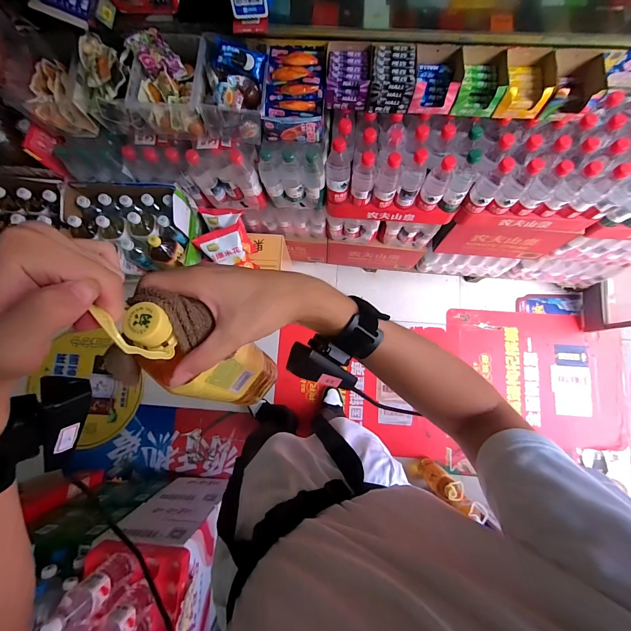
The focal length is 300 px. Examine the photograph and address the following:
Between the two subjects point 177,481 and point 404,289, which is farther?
point 404,289

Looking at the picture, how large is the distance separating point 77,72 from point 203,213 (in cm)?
42.3

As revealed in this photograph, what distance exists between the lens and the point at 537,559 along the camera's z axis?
19.1 cm

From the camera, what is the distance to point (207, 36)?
0.71 metres

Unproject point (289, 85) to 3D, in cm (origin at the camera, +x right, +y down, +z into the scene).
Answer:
(-6.2, -54.3, 71.8)

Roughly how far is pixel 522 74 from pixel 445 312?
0.96 metres

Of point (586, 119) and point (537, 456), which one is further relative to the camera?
point (586, 119)

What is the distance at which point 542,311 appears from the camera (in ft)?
4.78

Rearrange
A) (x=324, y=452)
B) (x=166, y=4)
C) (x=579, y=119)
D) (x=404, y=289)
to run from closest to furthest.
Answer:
(x=324, y=452), (x=166, y=4), (x=579, y=119), (x=404, y=289)

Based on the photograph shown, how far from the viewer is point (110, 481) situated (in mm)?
1305

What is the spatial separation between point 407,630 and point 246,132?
888mm

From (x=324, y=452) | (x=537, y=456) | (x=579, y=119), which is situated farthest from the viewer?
(x=579, y=119)

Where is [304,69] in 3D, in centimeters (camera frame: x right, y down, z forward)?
(-2.5, -57.9, 71.8)

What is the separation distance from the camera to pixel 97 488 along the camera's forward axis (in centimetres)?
121.4

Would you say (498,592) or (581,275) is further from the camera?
(581,275)

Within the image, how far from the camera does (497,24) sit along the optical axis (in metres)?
0.78

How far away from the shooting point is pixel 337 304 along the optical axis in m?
0.26

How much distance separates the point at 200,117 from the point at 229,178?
6.32 inches

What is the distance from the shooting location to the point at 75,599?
0.66m

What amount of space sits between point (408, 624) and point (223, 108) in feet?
2.93

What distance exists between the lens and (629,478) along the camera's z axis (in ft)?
4.25

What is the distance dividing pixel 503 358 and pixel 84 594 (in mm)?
1632

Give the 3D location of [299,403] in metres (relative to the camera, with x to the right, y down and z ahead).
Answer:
(-0.074, 0.413, 1.428)
